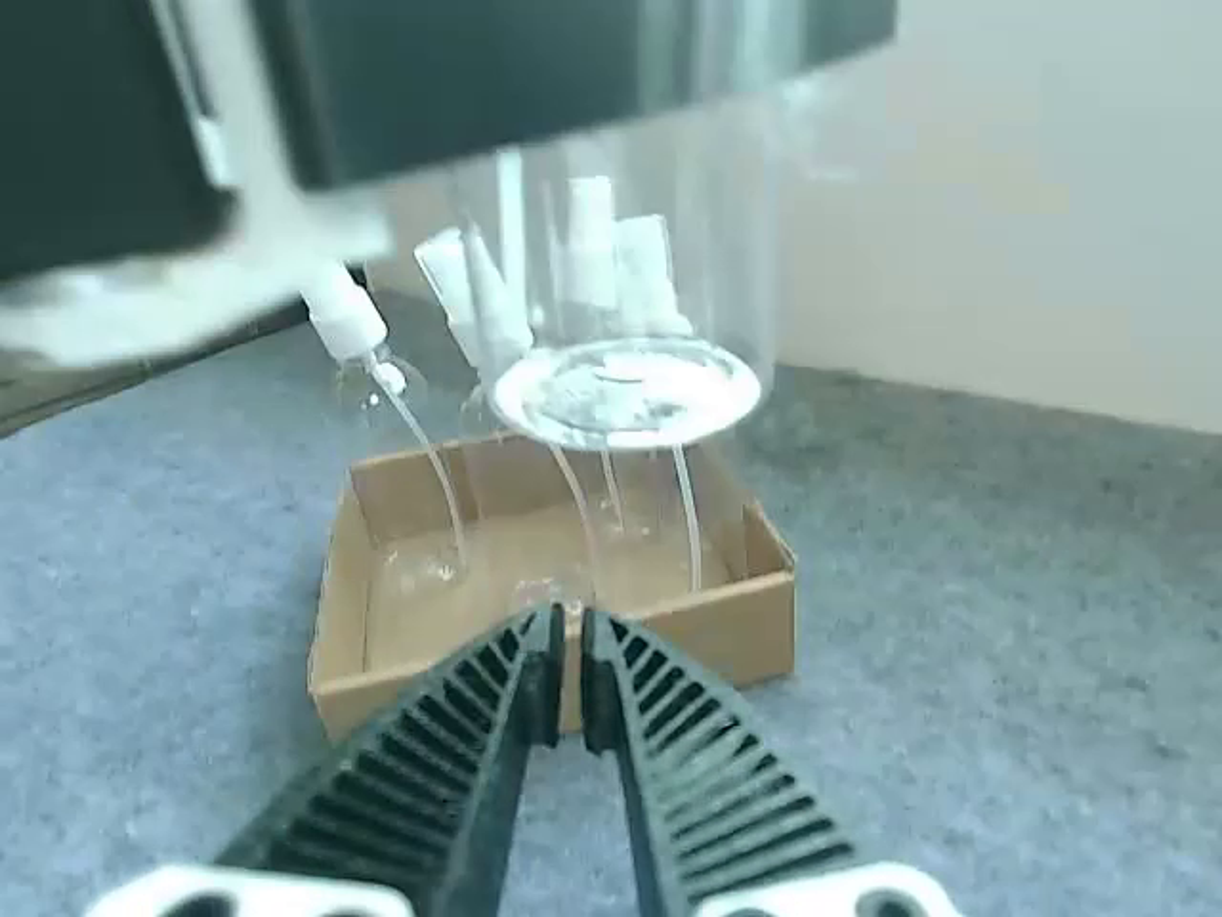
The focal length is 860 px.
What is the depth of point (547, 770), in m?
0.272
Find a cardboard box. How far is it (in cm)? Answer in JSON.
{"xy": [379, 631], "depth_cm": 33.8}
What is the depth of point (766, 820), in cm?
8.5
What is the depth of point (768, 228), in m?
0.494
